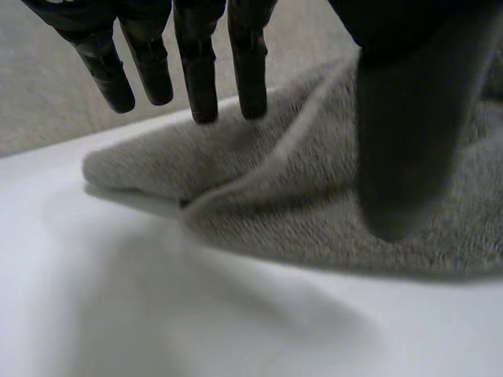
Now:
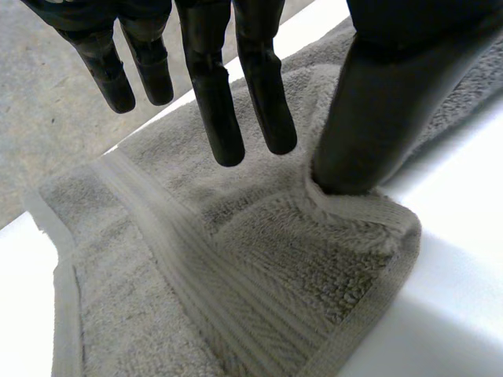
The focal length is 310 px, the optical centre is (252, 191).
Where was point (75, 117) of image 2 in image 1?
out of view
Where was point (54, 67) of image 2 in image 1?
out of view
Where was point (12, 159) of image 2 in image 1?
out of view
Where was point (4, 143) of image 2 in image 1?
out of view
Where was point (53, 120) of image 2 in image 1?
out of view
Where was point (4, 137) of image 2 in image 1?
out of view
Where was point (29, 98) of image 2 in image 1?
out of view
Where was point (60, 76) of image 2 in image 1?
out of view
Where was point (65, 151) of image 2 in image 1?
out of view
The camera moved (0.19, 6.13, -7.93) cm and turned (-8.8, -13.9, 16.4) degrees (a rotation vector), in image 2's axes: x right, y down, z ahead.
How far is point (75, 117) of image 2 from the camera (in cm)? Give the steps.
Match in image 1: out of view, so can't triangulate
Depth by eye ≈ 58.3 cm
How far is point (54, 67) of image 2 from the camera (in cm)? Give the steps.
Match in image 1: out of view, so can't triangulate
Depth by eye ≈ 54.9 cm
